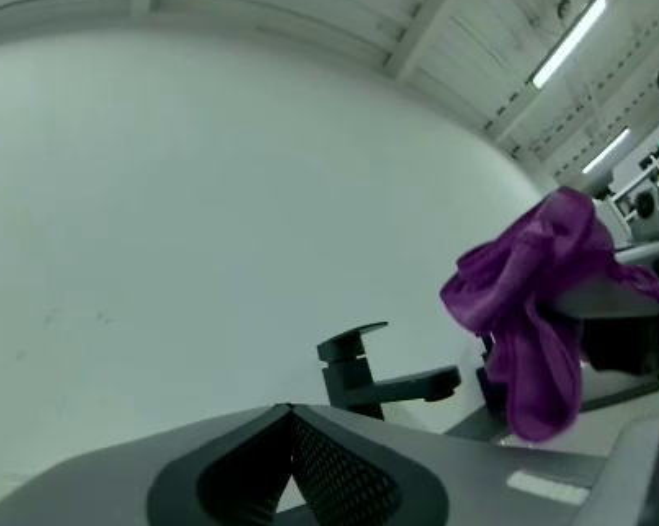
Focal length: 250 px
| estimated 3D distance, pixel x=244, y=162 to pixel x=95, y=389 | 18 inches |
| estimated 3D distance, pixel x=84, y=227 to pixel x=396, y=407 | 21 inches |
| estimated 3D distance, pixel x=270, y=69 to pixel x=64, y=293 | 42 inches |
| pixel x=396, y=407 depth estimate | 13 inches |
